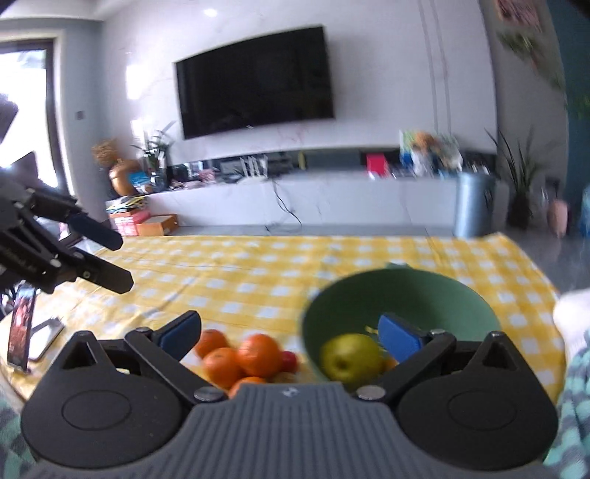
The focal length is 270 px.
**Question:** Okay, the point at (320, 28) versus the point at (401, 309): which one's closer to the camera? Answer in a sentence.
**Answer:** Weighing the point at (320, 28) against the point at (401, 309) for camera distance, the nearer is the point at (401, 309).

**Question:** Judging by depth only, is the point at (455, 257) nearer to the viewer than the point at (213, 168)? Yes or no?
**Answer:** Yes.

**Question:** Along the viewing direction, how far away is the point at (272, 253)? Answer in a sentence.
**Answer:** The estimated depth of the point at (272, 253) from the camera is 57 cm.

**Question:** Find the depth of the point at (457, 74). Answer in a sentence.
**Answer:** Judging by eye, the point at (457, 74) is 135 cm from the camera.

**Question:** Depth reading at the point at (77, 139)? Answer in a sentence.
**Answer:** From where the picture was taken, the point at (77, 139) is about 204 cm away.

